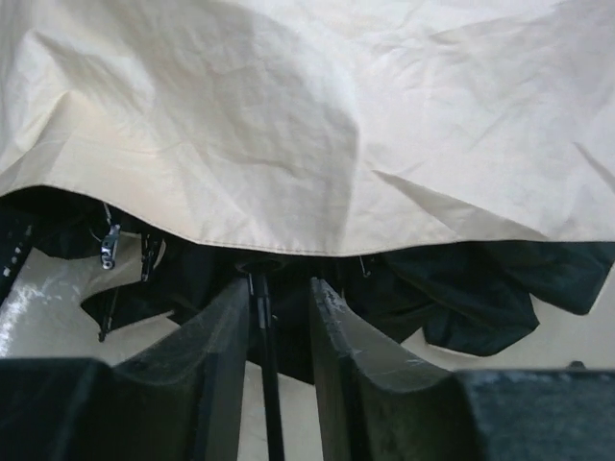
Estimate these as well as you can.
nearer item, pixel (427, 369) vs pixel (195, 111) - pixel (427, 369)
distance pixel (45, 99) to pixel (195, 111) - 57 mm
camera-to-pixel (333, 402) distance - 83 mm
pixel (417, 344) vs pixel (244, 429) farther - pixel (417, 344)
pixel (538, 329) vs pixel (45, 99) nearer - pixel (45, 99)
